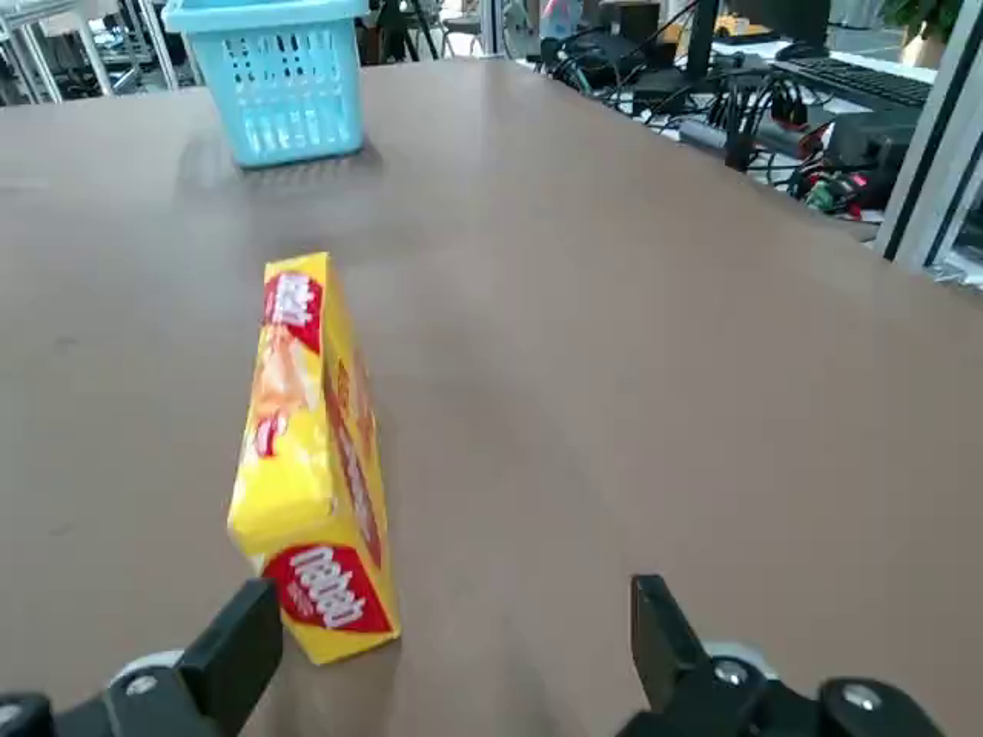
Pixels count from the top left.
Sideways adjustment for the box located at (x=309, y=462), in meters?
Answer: left: 0.06
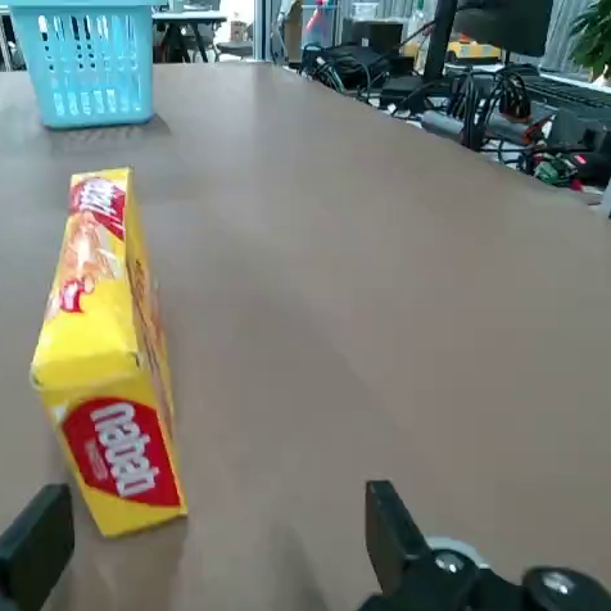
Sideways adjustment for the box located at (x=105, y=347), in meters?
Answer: left: 0.04
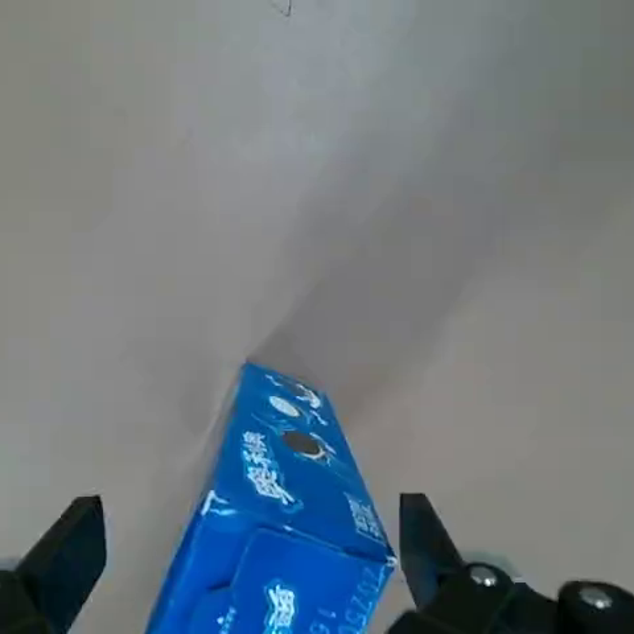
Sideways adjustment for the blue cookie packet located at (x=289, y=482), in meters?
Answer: right: 0.01
